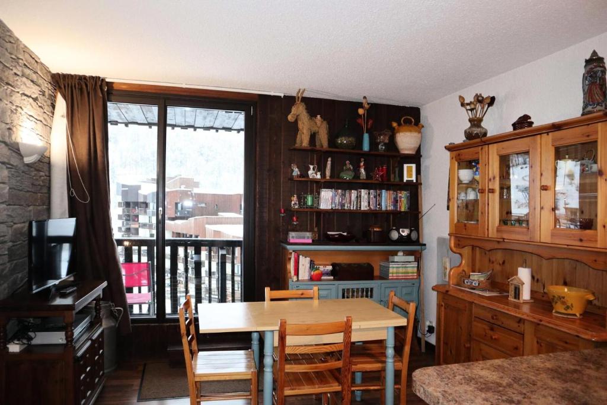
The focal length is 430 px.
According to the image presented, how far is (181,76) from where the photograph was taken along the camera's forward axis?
3.94 meters

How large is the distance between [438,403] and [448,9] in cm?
221

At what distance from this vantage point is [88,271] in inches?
154

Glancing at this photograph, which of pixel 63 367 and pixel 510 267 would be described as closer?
pixel 63 367

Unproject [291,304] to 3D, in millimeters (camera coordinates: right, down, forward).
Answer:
(-84, 707, 2959)

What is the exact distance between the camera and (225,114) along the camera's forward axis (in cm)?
449

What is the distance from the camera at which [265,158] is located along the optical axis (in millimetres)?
4422

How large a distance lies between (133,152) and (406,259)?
3.01 metres

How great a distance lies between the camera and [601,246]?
2.39 m

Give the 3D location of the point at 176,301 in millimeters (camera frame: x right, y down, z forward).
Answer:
(-1319, 1032, 4445)

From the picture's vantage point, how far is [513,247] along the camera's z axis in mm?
3105

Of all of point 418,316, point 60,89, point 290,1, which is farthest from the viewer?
point 418,316

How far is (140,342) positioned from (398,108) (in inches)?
145

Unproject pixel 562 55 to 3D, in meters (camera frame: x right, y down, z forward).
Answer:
(1.90, -1.08, 3.14)

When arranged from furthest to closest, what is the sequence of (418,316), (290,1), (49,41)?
1. (418,316)
2. (49,41)
3. (290,1)

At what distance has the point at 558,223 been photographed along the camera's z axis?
2686 mm

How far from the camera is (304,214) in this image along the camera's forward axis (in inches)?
179

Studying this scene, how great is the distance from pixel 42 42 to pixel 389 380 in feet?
11.1

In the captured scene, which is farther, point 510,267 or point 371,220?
point 371,220

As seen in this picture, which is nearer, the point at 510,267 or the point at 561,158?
the point at 561,158

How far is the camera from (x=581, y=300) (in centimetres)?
258

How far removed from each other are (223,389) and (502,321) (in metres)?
2.16

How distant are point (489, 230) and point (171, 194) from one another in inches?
118
